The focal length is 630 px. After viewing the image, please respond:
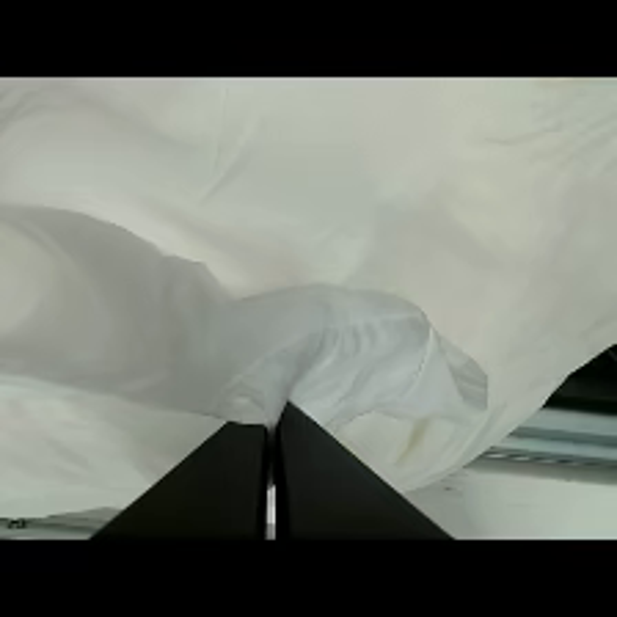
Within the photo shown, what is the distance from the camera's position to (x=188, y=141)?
301 mm

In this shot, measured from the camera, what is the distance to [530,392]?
0.350m

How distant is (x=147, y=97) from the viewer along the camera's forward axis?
0.292 metres

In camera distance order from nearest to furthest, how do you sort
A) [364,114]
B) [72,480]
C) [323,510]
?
[323,510], [364,114], [72,480]

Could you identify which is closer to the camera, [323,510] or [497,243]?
[323,510]

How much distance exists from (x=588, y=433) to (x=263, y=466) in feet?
1.060

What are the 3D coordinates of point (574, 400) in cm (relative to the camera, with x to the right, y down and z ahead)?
(18.4, 3.5, 37.9)

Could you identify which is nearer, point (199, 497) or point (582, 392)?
point (199, 497)

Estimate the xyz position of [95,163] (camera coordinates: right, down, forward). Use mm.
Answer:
(-84, -87, 307)

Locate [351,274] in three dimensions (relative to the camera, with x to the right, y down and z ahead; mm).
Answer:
(43, -35, 325)

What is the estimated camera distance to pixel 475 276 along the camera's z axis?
32.8cm

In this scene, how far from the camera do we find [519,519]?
0.420m

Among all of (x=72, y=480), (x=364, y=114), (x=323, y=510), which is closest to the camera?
(x=323, y=510)

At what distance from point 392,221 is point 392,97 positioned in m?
0.059

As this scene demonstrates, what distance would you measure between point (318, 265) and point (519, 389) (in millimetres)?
132

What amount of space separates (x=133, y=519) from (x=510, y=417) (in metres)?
0.297

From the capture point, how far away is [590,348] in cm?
34.1

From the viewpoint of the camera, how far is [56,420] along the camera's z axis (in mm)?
389

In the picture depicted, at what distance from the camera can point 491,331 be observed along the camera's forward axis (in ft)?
1.102

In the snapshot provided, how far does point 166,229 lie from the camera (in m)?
0.313

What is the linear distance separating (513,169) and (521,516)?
0.766ft

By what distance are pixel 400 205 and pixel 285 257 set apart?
0.063 meters

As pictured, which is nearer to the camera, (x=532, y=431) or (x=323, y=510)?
(x=323, y=510)
